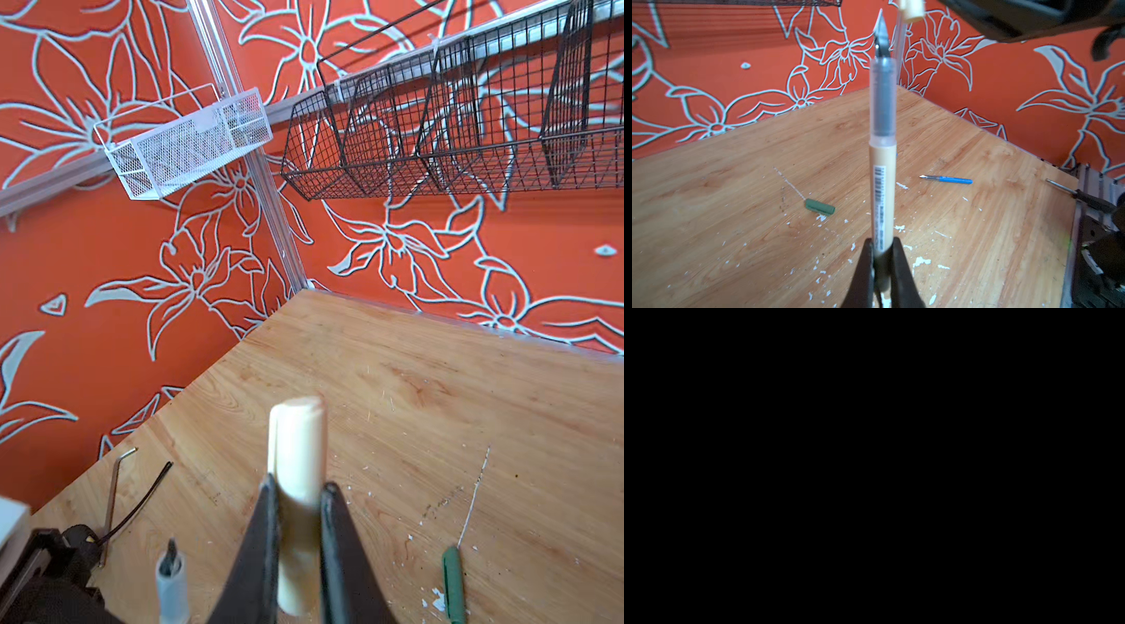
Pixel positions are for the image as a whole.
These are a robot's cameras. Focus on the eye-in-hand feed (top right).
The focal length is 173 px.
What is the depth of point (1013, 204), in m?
0.381
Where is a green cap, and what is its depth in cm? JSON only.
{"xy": [819, 207], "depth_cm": 32.5}
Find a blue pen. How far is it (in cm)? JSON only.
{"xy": [949, 179], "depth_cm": 40.4}
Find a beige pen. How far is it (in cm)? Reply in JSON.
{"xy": [882, 159], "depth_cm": 7.2}
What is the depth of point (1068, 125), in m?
0.495
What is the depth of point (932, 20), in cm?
64.5
